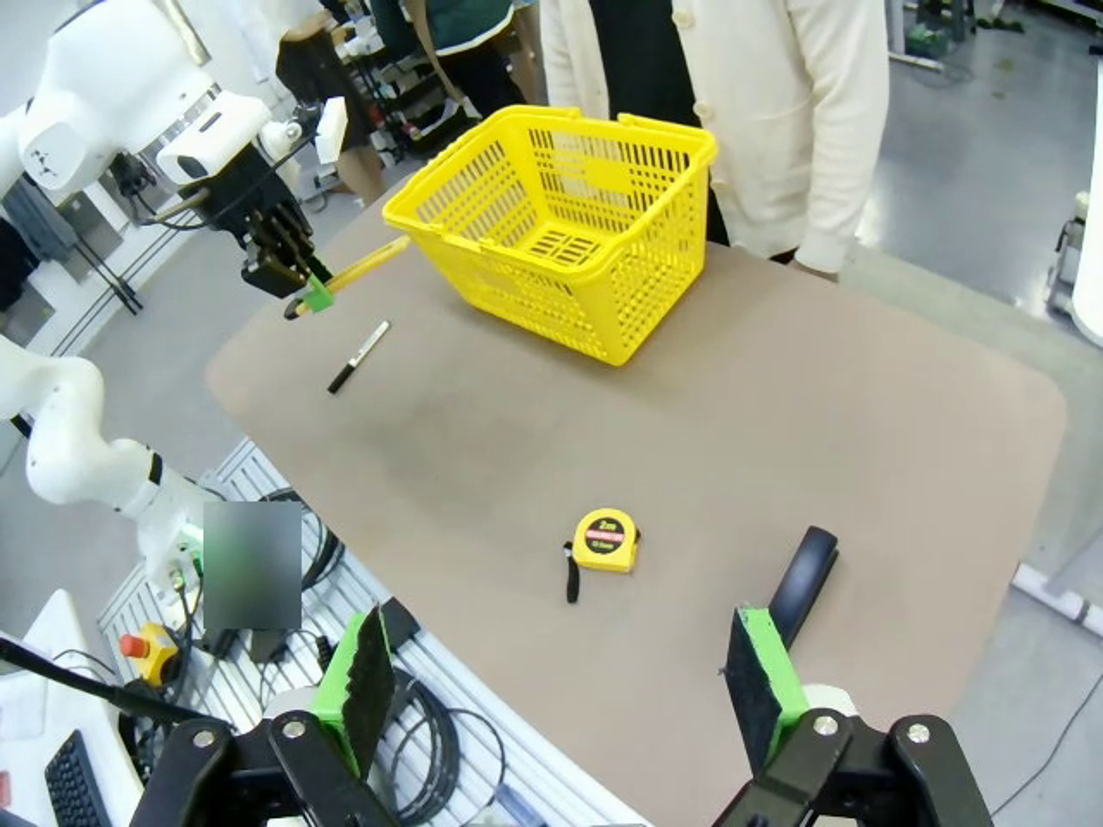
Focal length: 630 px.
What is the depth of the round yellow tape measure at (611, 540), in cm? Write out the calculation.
Actual span ≈ 7.4 cm
Edges: (569, 564), (636, 527)
Apparent span = √((636 - 569)² + (564 - 527)²) = 77 px
Depth = focal length × actual span / apparent span = 630 × 7.4 / 77 = 60.5 cm
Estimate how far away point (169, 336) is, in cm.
299.2
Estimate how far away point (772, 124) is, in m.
0.67
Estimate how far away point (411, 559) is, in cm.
66.4
